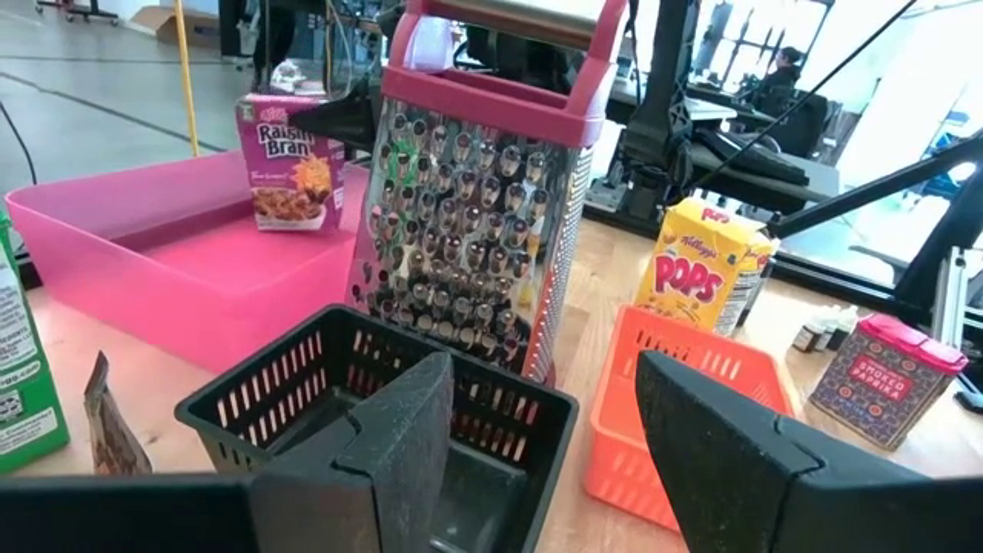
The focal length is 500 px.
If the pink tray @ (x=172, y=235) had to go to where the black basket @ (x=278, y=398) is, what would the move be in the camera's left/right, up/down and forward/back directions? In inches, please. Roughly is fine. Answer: right by 6 inches, then down by 4 inches, then back by 6 inches
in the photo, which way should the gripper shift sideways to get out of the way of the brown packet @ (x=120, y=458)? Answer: right
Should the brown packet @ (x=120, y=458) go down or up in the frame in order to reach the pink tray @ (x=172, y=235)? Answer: up
